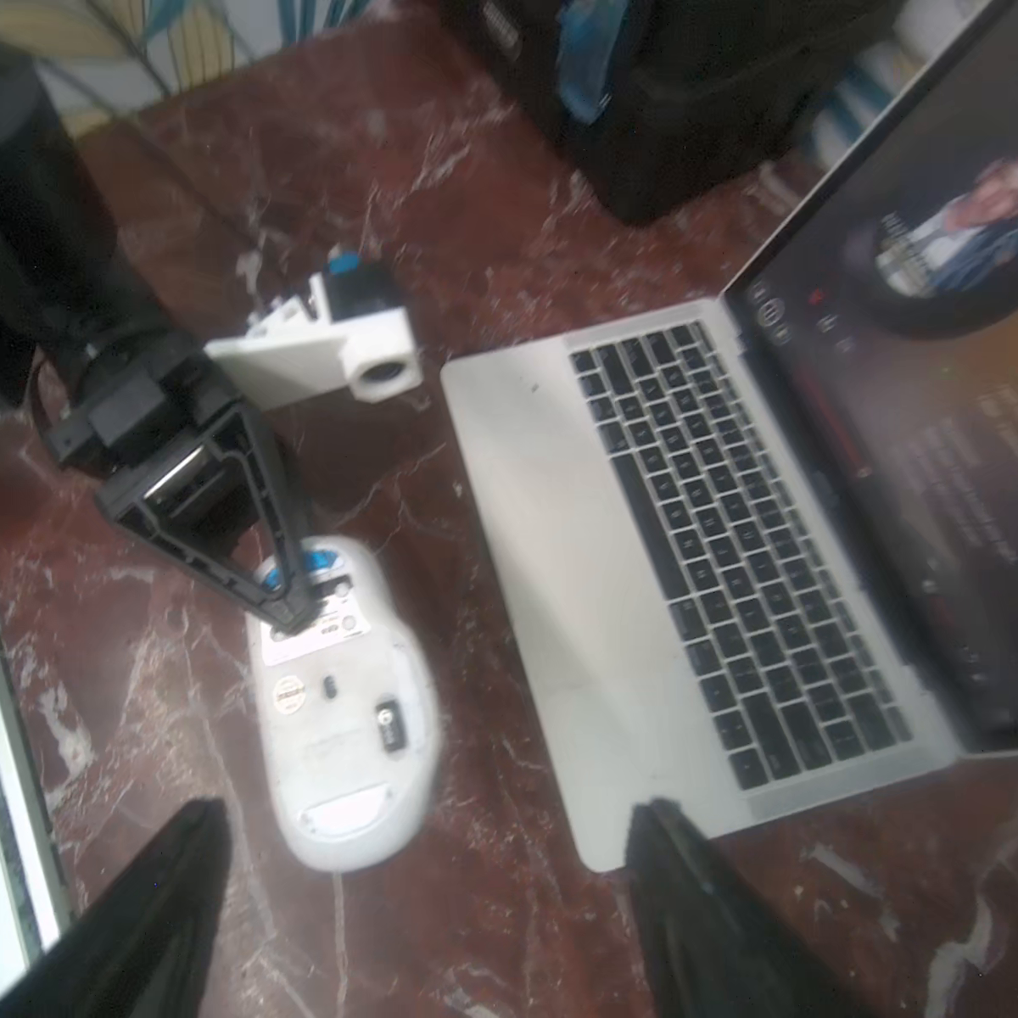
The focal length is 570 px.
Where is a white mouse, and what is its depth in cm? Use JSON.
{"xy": [339, 680], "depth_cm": 20.4}
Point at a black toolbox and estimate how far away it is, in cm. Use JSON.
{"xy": [724, 72], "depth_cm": 35.7}
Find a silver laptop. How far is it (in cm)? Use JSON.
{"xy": [865, 503], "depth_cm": 34.3}
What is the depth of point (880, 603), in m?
0.339
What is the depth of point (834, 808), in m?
0.311
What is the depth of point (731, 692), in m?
0.326
